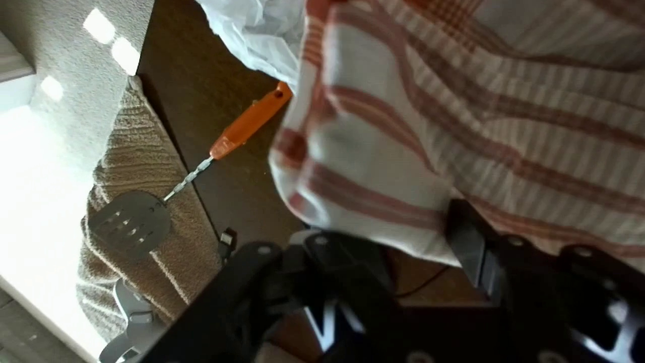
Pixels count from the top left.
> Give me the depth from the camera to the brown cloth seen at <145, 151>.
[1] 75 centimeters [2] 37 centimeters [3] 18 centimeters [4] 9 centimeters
2
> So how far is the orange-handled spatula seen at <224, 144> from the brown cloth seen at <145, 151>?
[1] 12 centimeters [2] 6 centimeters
1
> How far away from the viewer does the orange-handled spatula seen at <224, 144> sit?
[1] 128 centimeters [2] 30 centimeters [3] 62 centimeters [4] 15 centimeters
2
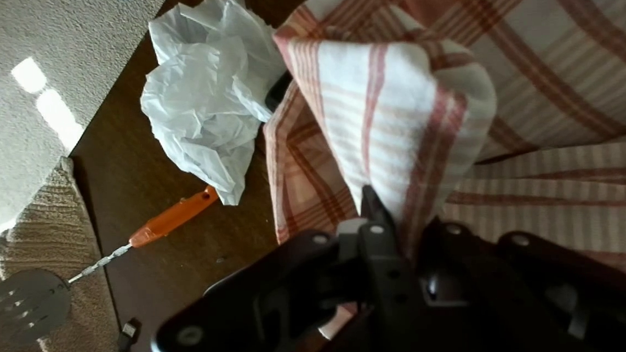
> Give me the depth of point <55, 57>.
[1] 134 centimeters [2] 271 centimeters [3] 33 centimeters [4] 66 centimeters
1
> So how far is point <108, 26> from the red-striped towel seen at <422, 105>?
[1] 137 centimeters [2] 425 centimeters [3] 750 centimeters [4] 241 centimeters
1
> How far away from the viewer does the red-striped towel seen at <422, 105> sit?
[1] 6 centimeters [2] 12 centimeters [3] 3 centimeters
2
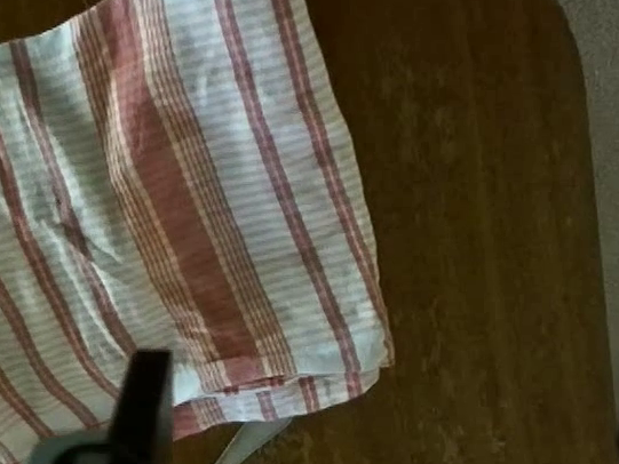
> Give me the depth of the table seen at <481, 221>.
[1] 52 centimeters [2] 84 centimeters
1
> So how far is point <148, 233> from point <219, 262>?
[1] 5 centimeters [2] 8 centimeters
1
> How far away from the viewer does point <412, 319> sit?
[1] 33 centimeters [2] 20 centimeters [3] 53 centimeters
3
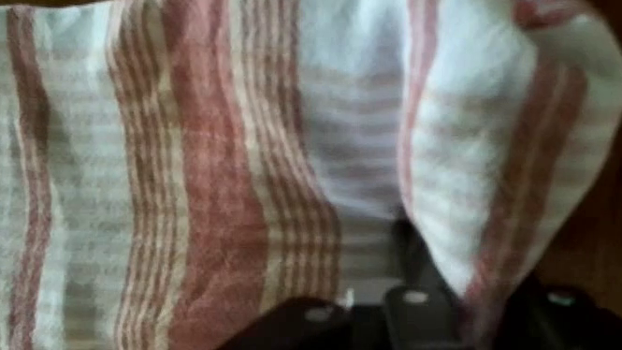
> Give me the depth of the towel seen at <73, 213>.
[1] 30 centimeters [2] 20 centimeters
2
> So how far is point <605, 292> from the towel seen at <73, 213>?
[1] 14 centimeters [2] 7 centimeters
1
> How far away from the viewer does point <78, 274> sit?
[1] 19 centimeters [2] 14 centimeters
1
